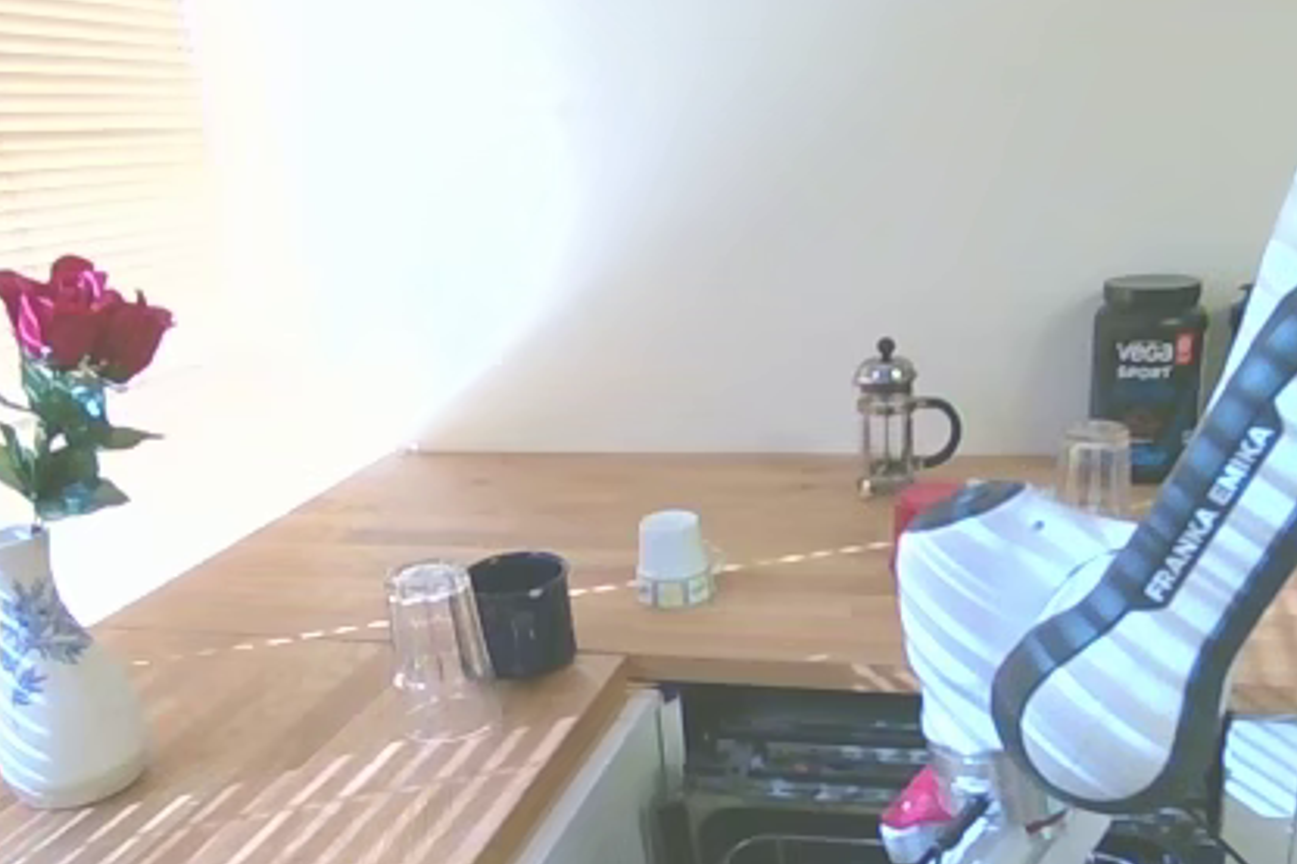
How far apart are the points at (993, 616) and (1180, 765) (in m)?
0.136
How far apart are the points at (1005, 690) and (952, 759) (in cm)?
12.7
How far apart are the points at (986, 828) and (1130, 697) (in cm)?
18.2
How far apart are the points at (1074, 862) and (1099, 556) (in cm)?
21.8
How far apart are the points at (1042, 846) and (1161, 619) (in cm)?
24.2
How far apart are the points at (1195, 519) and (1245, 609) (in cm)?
4.2
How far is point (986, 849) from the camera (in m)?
0.665
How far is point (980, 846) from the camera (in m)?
0.669
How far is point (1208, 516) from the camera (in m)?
0.495
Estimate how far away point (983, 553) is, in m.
0.631
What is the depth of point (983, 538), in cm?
63.0
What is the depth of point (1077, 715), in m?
0.536
